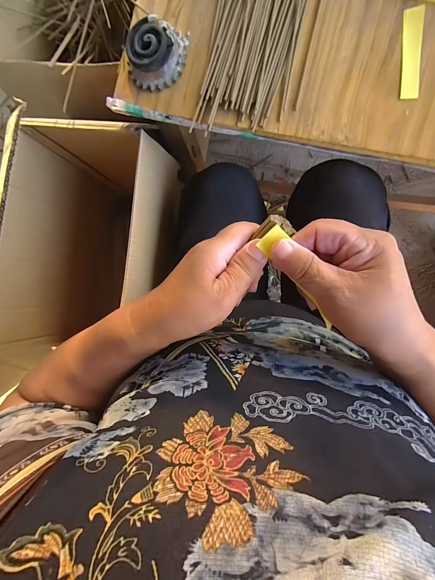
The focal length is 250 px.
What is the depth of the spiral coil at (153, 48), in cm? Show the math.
Opposite edges: (153, 14), (153, 92)
True size ≈ 11.1 cm
Size in the image = 92 - 14 = 78 px
Distance = focal length · true size / size in the image = 250 · 11.1 / 78 = 35.6 cm
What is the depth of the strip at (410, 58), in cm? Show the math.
Opposite edges: (414, 6), (407, 100)
True size ≈ 11.9 cm
Size in the image = √((414 - 407)² + (100 - 6)²) = 94 px
Distance = focal length · true size / size in the image = 250 · 11.9 / 94 = 31.6 cm
